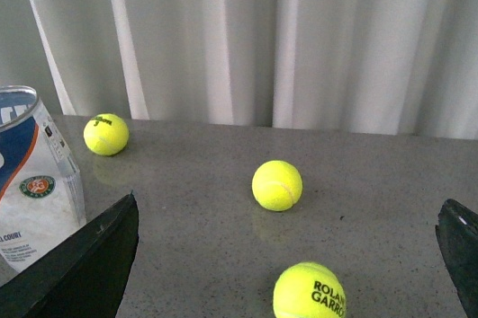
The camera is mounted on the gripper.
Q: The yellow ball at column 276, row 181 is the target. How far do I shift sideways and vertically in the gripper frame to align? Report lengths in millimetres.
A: 22mm to the right, 220mm down.
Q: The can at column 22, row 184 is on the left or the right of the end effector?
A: Left.
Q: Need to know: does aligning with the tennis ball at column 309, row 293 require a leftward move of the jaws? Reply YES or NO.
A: NO.
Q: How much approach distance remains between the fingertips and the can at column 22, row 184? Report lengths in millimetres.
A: 159mm.
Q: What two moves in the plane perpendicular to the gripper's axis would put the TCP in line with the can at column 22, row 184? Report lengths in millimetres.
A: 203mm to the left, 123mm down.
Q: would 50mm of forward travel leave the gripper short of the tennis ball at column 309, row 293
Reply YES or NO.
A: YES.
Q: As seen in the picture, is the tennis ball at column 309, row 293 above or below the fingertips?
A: Below.
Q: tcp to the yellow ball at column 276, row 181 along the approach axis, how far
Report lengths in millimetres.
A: 286mm.
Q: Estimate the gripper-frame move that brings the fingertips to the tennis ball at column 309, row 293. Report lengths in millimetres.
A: 41mm to the right, 209mm down, 119mm forward.
